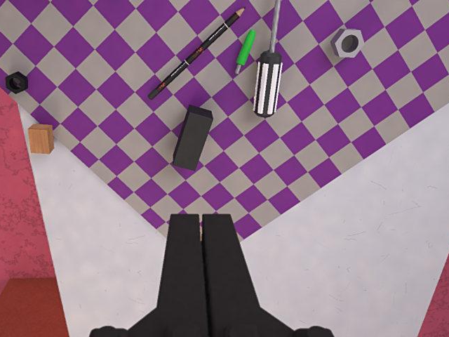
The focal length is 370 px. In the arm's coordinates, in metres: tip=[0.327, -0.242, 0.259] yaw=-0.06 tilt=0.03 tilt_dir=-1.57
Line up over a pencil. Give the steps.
Pencil: pixel (196, 53)
Where the gripper would land: (187, 66)
Error right in the picture ≈ 0.009 m
Error up in the picture ≈ 0.013 m
Picture right, in the arm's axes = (cos(yaw), sin(yaw)) = (cos(-0.06), sin(-0.06)) = (0.998, -0.060)
Picture up, in the arm's axes = (-sin(yaw), cos(yaw)) = (0.060, 0.998)
Move = error right × picture right + error up × picture up = 0.009 × (0.998, -0.060) + 0.013 × (0.060, 0.998) = (0.010, 0.012) m
New position = tip + move = (0.327, -0.242) + (0.010, 0.012) = (0.337, -0.230) m
Length of the move = √(0.010² + 0.012²) = 0.016 m
Already lined up (within 0.02 m)? 0.016 < 0.02, so yes
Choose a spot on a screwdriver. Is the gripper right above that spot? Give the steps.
Screwdriver: pixel (269, 74)
Where the gripper would land: (187, 66)
Error right in the picture ≈ 0.081 m
Error up in the picture ≈ -0.005 m
Picture right, in the arm's axes = (cos(yaw), sin(yaw)) = (cos(-0.06), sin(-0.06)) = (0.998, -0.060)
Picture up, in the arm's axes = (-sin(yaw), cos(yaw)) = (0.060, 0.998)
Move = error right × picture right + error up × picture up = 0.081 × (0.998, -0.060) + (-0.005) × (0.060, 0.998) = (0.081, -0.010) m
New position = tip + move = (0.327, -0.242) + (0.081, -0.010) = (0.408, -0.252) m
Length of the move = √(0.081² + (-0.010)²) = 0.082 m
Lined up (within 0.02 m)? 0.082 ≥ 0.02, so no
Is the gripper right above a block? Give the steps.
Block: pixel (192, 137)
Where the gripper would land: (187, 66)
Error right in the picture ≈ 0.006 m
Error up in the picture ≈ -0.070 m
Picture right, in the arm's axes = (cos(yaw), sin(yaw)) = (cos(-0.06), sin(-0.06)) = (0.998, -0.060)
Picture up, in the arm's axes = (-sin(yaw), cos(yaw)) = (0.060, 0.998)
Move = error right × picture right + error up × picture up = 0.006 × (0.998, -0.060) + (-0.070) × (0.060, 0.998) = (0.002, -0.070) m
New position = tip + move = (0.327, -0.242) + (0.002, -0.070) = (0.329, -0.312) m
Length of the move = √(0.002² + (-0.070)²) = 0.070 m
Lined up (within 0.02 m)? 0.070 ≥ 0.02, so no
